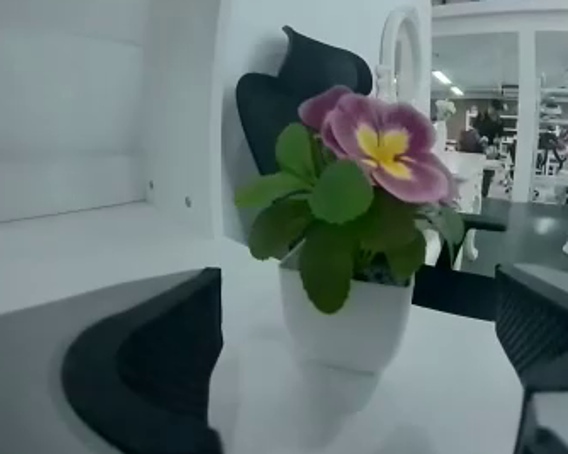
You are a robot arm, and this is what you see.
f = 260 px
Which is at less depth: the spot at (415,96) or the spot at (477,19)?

The spot at (415,96)

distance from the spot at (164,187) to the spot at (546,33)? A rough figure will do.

411 cm

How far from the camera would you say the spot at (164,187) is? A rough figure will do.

39 cm

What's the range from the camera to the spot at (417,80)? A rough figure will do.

119 cm

